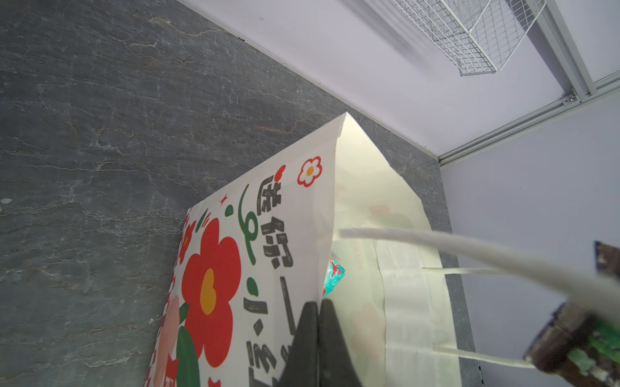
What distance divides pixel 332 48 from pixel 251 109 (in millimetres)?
255

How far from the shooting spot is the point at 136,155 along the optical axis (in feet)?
1.00

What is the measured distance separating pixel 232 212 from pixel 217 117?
0.927 feet

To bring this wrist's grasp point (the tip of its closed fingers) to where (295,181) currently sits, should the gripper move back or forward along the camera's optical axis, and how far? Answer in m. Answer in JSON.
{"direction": "forward", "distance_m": 0.031}

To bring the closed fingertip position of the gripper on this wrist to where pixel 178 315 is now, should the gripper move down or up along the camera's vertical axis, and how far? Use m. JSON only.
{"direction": "down", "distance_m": 0.054}

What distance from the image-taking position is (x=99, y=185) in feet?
0.90

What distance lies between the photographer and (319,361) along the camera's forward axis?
0.214ft

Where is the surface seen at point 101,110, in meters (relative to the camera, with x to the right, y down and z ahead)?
(-0.293, -0.103, 0.300)

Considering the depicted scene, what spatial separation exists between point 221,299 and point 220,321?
0.041 ft

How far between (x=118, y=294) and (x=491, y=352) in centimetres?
88.8

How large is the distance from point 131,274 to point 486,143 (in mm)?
996

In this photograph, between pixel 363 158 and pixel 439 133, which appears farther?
pixel 439 133

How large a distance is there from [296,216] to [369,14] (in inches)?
20.60

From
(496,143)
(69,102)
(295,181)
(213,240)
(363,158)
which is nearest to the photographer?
(295,181)

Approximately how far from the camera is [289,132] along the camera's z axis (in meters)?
0.47

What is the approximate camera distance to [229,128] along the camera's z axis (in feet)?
1.31

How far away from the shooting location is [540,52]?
0.52 meters

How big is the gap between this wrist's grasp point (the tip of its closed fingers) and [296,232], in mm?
36

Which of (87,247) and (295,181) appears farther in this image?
(87,247)

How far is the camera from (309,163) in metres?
0.12

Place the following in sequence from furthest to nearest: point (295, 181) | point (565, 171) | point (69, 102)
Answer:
point (565, 171)
point (69, 102)
point (295, 181)

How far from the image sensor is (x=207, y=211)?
0.710 ft

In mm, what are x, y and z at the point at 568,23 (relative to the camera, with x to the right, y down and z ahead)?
(529, -327, 453)

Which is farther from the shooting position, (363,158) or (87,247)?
(87,247)

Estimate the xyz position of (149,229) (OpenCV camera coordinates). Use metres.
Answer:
(-0.218, 0.049, 0.289)

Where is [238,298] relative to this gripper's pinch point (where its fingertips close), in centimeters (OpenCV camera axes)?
(-4.6, 1.2, 4.1)

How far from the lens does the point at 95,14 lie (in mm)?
334
